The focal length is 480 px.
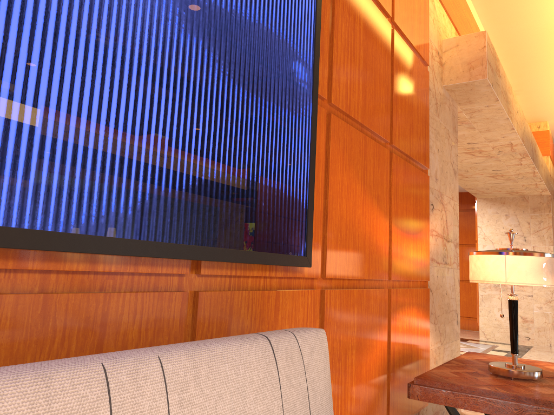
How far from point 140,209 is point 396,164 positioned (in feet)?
6.64

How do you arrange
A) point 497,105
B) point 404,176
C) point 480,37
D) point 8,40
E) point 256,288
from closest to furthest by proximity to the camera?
point 8,40 < point 256,288 < point 404,176 < point 480,37 < point 497,105

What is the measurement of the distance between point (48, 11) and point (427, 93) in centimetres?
300

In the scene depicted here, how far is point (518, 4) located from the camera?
17.6 feet

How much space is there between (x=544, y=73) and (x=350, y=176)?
244 inches

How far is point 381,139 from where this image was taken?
2.77 metres

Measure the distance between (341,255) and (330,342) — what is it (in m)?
0.39

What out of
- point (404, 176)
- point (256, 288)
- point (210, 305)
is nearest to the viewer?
point (210, 305)

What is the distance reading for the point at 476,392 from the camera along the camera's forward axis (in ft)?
7.49

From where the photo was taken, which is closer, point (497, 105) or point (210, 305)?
point (210, 305)

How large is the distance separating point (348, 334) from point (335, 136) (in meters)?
0.93

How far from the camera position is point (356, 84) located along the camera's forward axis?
2463mm

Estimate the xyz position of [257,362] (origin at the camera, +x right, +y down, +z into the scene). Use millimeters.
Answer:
(-50, 439, 1205)

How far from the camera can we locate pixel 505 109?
182 inches

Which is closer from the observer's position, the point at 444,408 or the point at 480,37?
the point at 444,408

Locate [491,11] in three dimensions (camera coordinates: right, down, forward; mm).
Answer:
(2474, -2047, 5530)

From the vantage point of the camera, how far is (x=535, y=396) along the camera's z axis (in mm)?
2190

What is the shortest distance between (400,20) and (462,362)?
2.20 metres

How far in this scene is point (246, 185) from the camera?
1.56 metres

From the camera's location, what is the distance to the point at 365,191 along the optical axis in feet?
8.18

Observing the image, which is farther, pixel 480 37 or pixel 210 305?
pixel 480 37

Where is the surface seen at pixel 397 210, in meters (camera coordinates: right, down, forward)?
(0.72, 0.13, 2.88)

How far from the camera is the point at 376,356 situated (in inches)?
98.6
